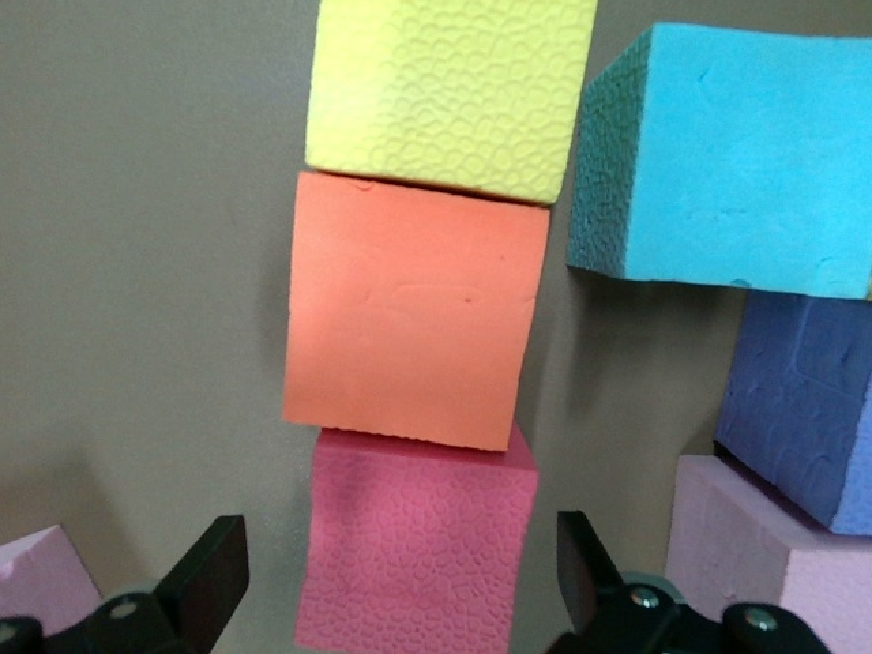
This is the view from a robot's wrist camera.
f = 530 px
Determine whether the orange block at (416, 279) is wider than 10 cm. no
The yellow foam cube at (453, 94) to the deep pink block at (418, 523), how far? 9.8 cm
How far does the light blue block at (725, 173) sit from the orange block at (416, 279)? 7.6 cm
